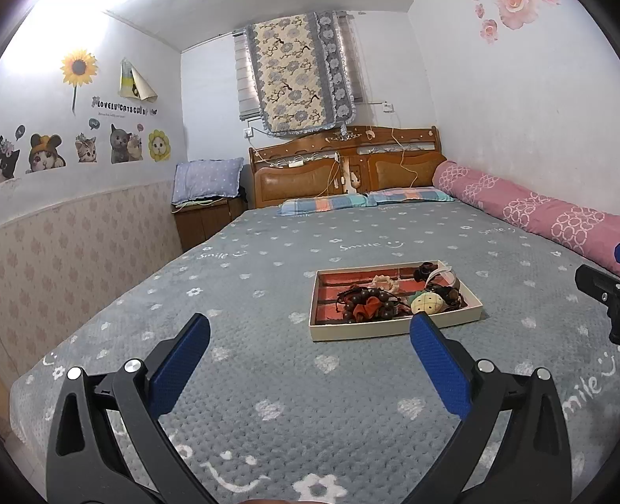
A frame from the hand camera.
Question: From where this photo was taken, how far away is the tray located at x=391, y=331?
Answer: Approximately 39.1 centimetres.

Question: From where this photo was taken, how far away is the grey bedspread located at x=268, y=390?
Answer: Approximately 31.1 centimetres.

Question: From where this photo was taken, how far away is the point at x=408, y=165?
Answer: Approximately 190.4 centimetres.

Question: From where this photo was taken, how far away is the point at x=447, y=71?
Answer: Approximately 134.5 centimetres.

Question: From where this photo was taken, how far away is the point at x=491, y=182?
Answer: Approximately 116.3 centimetres.

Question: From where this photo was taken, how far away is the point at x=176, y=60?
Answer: Approximately 173.6 centimetres.

